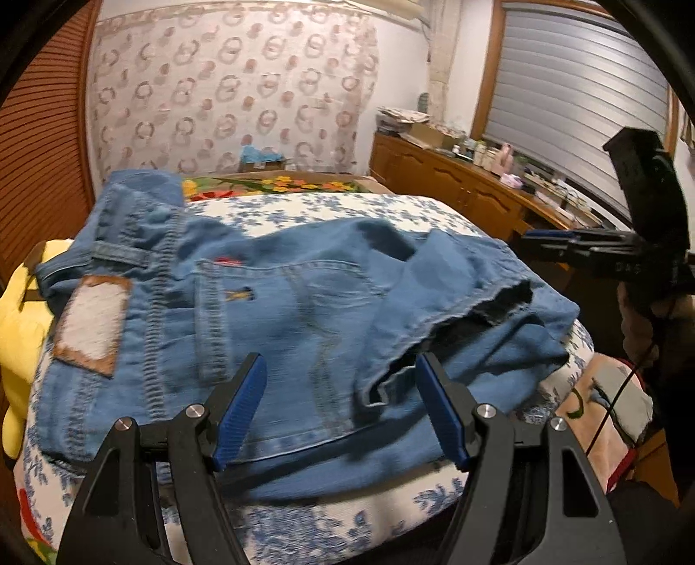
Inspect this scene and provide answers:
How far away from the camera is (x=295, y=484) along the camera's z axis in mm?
112

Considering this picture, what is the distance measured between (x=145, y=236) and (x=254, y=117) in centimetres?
204.9

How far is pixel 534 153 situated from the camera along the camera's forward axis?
4.305 feet

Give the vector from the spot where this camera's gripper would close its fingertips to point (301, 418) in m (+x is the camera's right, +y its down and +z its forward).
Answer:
(-0.023, 0.036, 0.010)

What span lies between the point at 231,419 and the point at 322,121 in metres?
2.307

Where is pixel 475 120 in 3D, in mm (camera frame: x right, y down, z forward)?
(1024, -1325, 1575)

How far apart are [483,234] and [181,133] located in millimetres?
2060

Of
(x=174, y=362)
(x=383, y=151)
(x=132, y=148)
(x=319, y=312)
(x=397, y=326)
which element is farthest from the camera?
(x=383, y=151)

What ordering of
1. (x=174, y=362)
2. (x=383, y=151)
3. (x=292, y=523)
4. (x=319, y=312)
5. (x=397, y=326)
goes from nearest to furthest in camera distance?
1. (x=292, y=523)
2. (x=174, y=362)
3. (x=397, y=326)
4. (x=319, y=312)
5. (x=383, y=151)

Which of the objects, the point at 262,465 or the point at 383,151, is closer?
the point at 262,465

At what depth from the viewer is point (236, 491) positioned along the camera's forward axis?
0.106m

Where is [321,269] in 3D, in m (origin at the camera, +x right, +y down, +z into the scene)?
(-0.016, -0.019, 0.216)

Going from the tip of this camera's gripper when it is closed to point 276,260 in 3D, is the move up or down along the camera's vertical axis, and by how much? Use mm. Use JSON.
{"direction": "up", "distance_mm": 62}

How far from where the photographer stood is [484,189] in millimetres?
1342

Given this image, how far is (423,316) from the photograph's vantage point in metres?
0.171

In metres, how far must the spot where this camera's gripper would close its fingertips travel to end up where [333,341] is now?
0.056

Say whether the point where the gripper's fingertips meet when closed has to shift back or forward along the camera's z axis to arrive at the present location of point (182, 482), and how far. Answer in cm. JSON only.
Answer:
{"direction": "back", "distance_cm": 8.6}

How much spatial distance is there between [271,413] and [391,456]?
7.4cm

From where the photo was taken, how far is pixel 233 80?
54.95 inches

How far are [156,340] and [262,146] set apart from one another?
7.005ft

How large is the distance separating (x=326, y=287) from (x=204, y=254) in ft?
0.333

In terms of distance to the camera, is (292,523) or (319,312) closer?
(292,523)

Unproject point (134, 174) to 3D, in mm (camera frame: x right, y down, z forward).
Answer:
(-318, -182, 293)

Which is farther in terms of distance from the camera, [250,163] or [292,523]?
[250,163]

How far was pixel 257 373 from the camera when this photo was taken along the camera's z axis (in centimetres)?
10.3

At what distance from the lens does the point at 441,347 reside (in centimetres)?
17.8

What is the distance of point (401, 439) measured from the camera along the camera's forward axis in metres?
0.143
